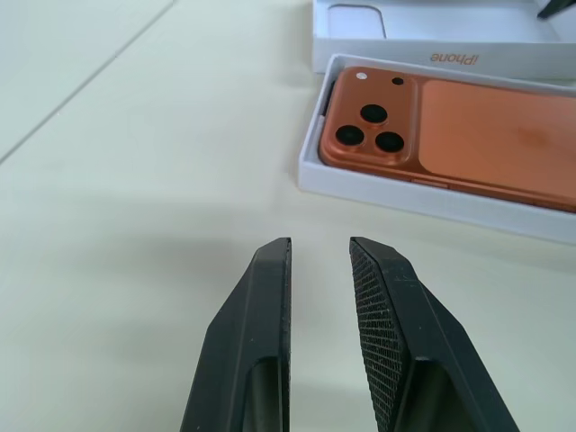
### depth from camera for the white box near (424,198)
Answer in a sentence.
The scene depth at the white box near (424,198) is 176 millimetres.

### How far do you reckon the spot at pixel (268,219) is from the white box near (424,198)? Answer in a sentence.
From the spot at pixel (268,219) to the white box near (424,198) it is 78 millimetres.

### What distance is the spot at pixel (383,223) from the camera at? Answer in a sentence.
The spot at pixel (383,223) appears at a camera distance of 182 millimetres.

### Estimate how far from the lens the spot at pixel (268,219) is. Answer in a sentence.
The spot at pixel (268,219) is at a depth of 181 millimetres.

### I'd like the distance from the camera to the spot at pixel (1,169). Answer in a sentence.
The range from the camera to the spot at pixel (1,169) is 202 millimetres.

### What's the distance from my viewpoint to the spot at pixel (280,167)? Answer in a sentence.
Along the camera's viewing axis, the spot at pixel (280,167) is 200 millimetres out.

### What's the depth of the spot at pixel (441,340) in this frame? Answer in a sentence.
The distance from the camera to the spot at pixel (441,340) comes out to 60 millimetres.

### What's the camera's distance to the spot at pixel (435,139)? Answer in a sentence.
The camera is separated from the spot at pixel (435,139) by 184 millimetres.

